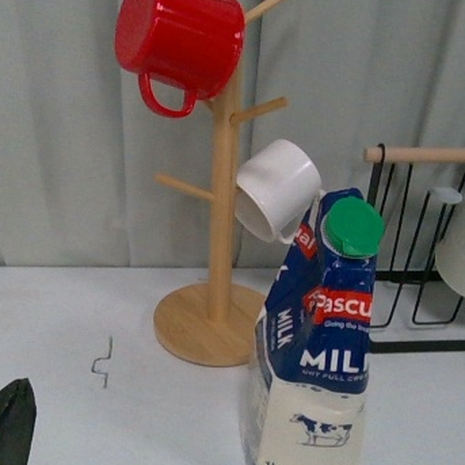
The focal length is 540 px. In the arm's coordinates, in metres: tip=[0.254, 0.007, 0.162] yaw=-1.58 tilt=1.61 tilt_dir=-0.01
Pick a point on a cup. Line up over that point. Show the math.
Cup: at (279, 182)
Spot straight below the gripper: below the image
Error right in the image ≈ 0.066 m
Error up in the image ≈ 0.366 m
Image right, in the arm's axes = (cos(yaw), sin(yaw)) = (cos(-1.58), sin(-1.58)) = (-0.009, -1.000)
Image up, in the arm's axes = (-sin(yaw), cos(yaw)) = (1.000, -0.009)
Move = error right × image right + error up × image up = 0.066 × (-0.009, -1.000) + 0.366 × (1.000, -0.009) = (0.365, -0.069) m
New position = tip + move = (0.254, 0.007) + (0.365, -0.069) = (0.619, -0.062) m
Distance to move = √(0.365² + (-0.069)²) = 0.371 m
Lined up to begin with (within 0.02 m)? 0.371 ≥ 0.02, so no
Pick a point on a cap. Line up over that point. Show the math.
Cap: at (354, 228)
Spot straight below the gripper: below the image
Error right in the image ≈ 0.075 m
Error up in the image ≈ 0.180 m
Image right, in the arm's axes = (cos(yaw), sin(yaw)) = (cos(-1.58), sin(-1.58)) = (-0.009, -1.000)
Image up, in the arm's axes = (-sin(yaw), cos(yaw)) = (1.000, -0.009)
Move = error right × image right + error up × image up = 0.075 × (-0.009, -1.000) + 0.180 × (1.000, -0.009) = (0.179, -0.077) m
New position = tip + move = (0.254, 0.007) + (0.179, -0.077) = (0.433, -0.070) m
Distance to move = √(0.179² + (-0.077)²) = 0.195 m
Lined up to begin with (within 0.02 m)? 0.195 ≥ 0.02, so no
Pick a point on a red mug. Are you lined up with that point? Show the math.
Red mug: at (179, 33)
Spot straight below the gripper: below the image
Error right in the image ≈ -0.021 m
Error up in the image ≈ 0.300 m
Image right, in the arm's axes = (cos(yaw), sin(yaw)) = (cos(-1.58), sin(-1.58)) = (-0.009, -1.000)
Image up, in the arm's axes = (-sin(yaw), cos(yaw)) = (1.000, -0.009)
Move = error right × image right + error up × image up = -0.021 × (-0.009, -1.000) + 0.300 × (1.000, -0.009) = (0.300, 0.018) m
New position = tip + move = (0.254, 0.007) + (0.300, 0.018) = (0.554, 0.025) m
Distance to move = √(0.300² + 0.018²) = 0.301 m
Lined up (within 0.02 m)? 0.301 ≥ 0.02, so no
